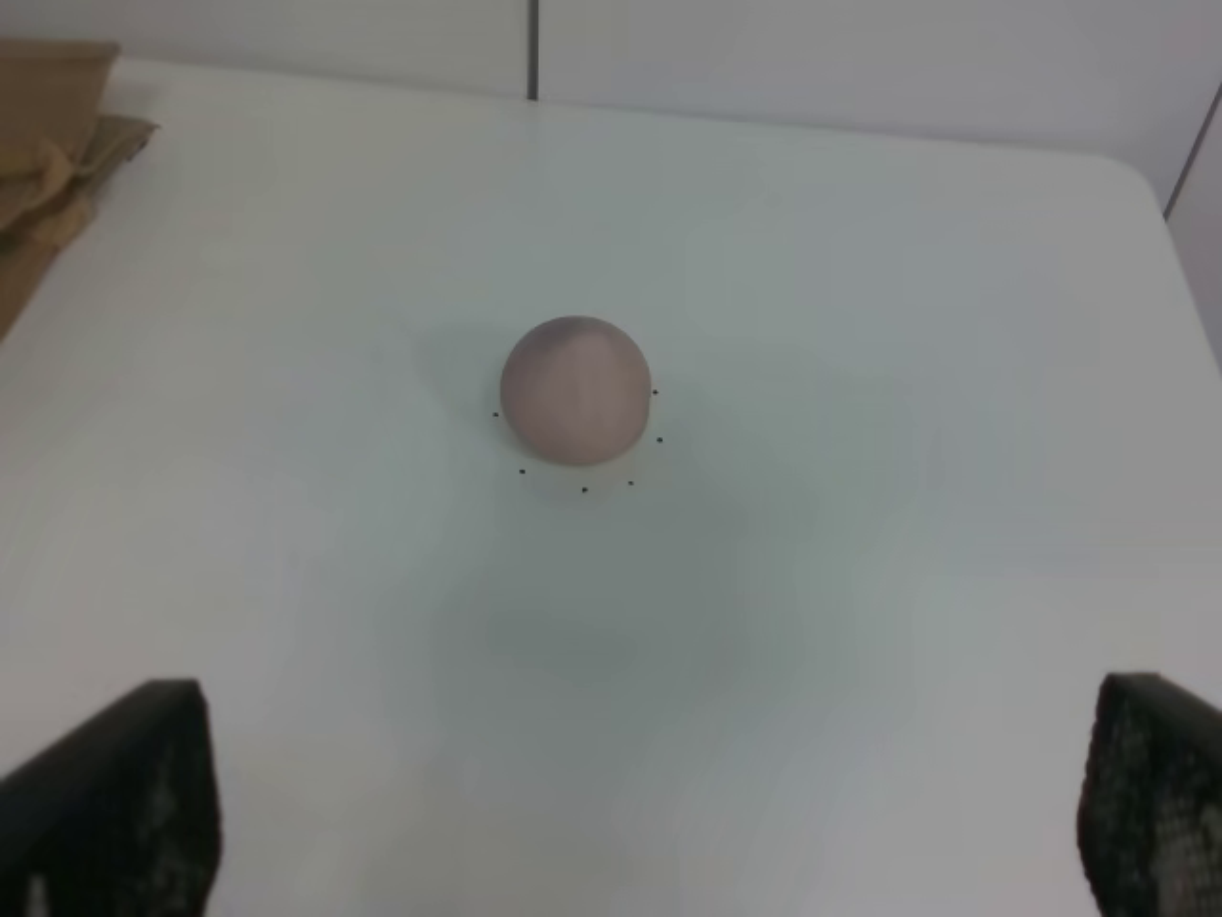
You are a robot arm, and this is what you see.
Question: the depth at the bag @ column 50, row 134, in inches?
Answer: Around 24.2 inches

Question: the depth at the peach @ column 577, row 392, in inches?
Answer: Around 19.0 inches

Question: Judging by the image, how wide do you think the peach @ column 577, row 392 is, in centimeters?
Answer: Around 6.5 centimeters

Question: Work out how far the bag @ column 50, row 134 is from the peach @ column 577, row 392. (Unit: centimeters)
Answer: Around 34.1 centimeters

